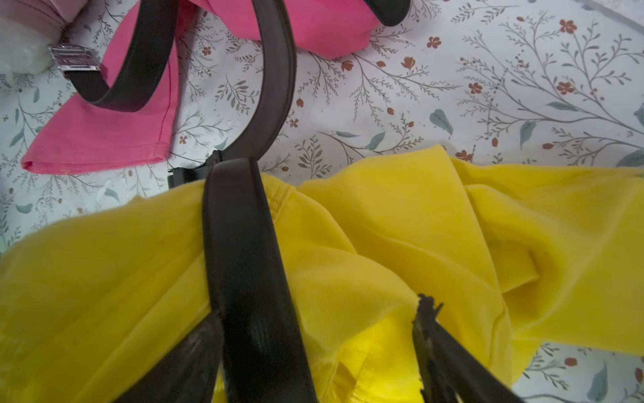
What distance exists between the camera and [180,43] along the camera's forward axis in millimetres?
329

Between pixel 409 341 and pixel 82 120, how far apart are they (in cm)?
44.2

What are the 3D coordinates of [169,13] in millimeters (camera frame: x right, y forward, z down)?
(-164, 246, -188)

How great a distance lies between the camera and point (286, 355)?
0.270 feet

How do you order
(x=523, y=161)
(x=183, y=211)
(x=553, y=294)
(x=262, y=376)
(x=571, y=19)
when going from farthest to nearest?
1. (x=571, y=19)
2. (x=523, y=161)
3. (x=553, y=294)
4. (x=183, y=211)
5. (x=262, y=376)

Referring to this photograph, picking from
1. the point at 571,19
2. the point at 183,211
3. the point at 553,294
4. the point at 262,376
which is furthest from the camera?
the point at 571,19

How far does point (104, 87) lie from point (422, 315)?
44.2 cm

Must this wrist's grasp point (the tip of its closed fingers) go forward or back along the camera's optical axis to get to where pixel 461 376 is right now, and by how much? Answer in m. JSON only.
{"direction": "back", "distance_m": 0.029}

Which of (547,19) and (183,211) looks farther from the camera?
(547,19)

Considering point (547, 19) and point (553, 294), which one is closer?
point (553, 294)

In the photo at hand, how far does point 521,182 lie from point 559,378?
0.161m

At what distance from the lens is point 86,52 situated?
0.336m

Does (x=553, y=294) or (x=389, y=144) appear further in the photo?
(x=389, y=144)

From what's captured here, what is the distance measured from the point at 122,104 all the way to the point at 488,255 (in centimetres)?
39.6

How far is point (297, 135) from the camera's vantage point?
10.82 inches

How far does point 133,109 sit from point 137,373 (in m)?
0.303

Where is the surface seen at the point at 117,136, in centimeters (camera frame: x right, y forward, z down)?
(-26.5, 29.5, -7.5)

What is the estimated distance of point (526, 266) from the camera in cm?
17.1

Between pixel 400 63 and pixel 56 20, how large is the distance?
0.498 metres

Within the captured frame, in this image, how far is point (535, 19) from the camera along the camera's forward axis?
26.8 centimetres

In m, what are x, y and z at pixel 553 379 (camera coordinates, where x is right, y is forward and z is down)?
(0.203, 0.195, 0.148)

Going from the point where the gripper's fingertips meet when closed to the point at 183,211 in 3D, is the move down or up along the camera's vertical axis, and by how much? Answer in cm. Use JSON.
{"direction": "up", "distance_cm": 4.4}

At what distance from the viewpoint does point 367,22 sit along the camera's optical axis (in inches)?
9.78

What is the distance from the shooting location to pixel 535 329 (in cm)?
17.0

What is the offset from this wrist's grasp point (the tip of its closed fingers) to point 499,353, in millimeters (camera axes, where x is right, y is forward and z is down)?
(115, 48, 42)

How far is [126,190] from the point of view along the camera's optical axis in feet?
0.946

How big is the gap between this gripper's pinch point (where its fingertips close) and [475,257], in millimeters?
134
